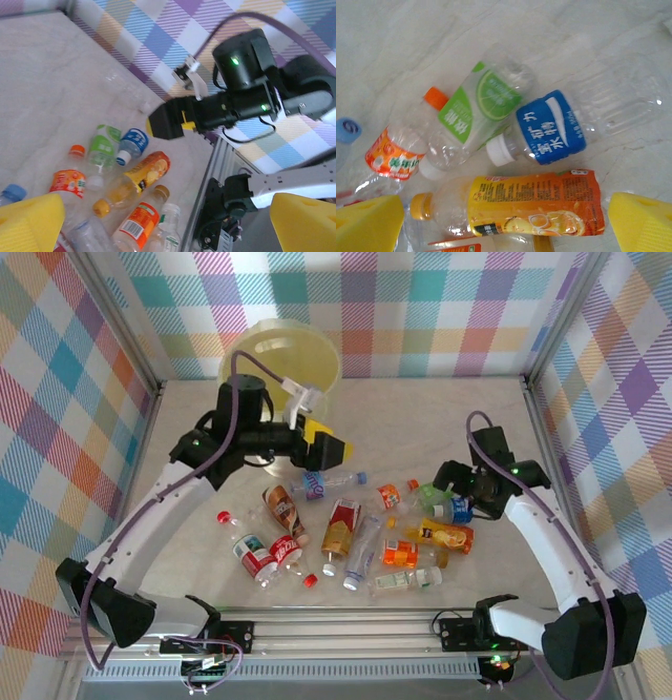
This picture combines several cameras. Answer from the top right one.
What's the grasp width for the blue-labelled bottle at column 551, row 128, in cm? Reply in plain English. -> A gripper closing on the blue-labelled bottle at column 551, row 128 needs an opening of about 6.6 centimetres.
How big is the blue-labelled bottle at column 551, row 128 along its longest side, in cm? Reply in plain English. -> The real-world length of the blue-labelled bottle at column 551, row 128 comes to approximately 19.4 centimetres.
How far do you reckon the green-labelled bottle at column 477, row 108 is from the orange-labelled bottle at column 530, row 207, in cm? Reply in plain English. -> The segment joining the green-labelled bottle at column 477, row 108 and the orange-labelled bottle at column 530, row 207 has a length of 10.3 centimetres.
Along the viewing direction, how far away is the blue-labelled bottle at column 551, row 128, in cm? Reply in plain English. -> The image puts the blue-labelled bottle at column 551, row 128 at a depth of 17.3 centimetres.
